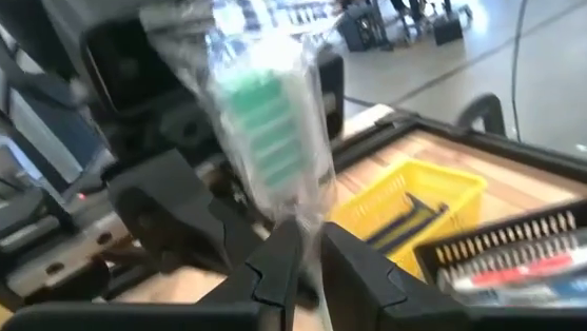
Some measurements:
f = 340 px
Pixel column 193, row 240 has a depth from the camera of 5 in.
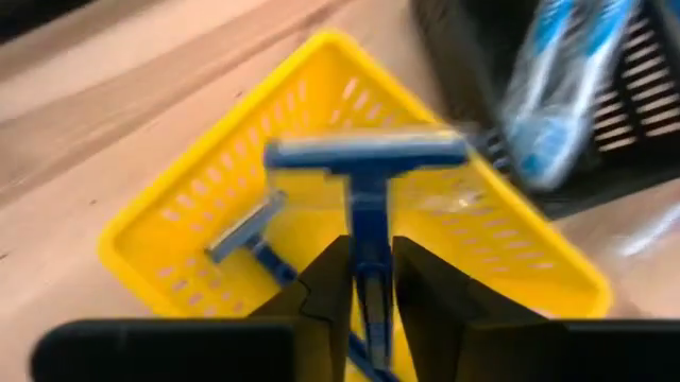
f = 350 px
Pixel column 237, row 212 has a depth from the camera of 6 in.
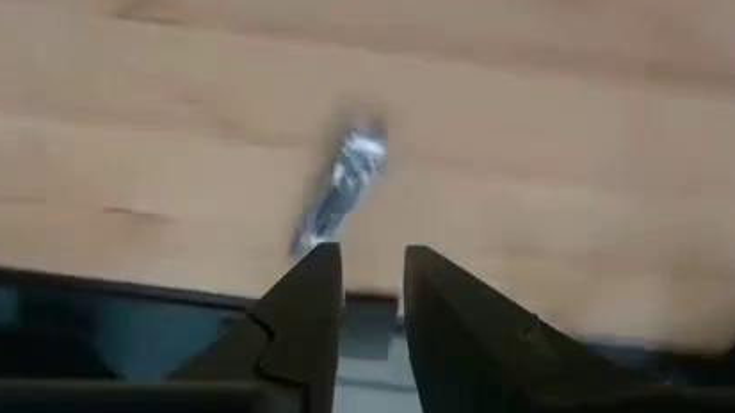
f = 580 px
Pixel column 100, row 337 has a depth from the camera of 12 in.
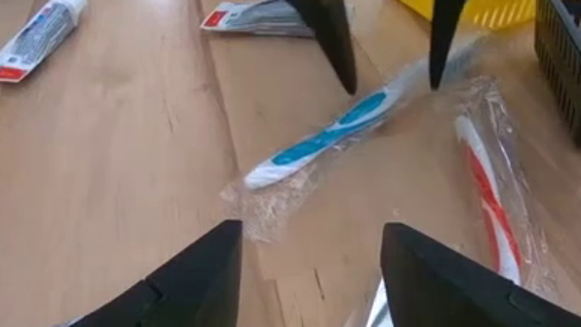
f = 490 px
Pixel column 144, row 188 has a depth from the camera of 9 in.
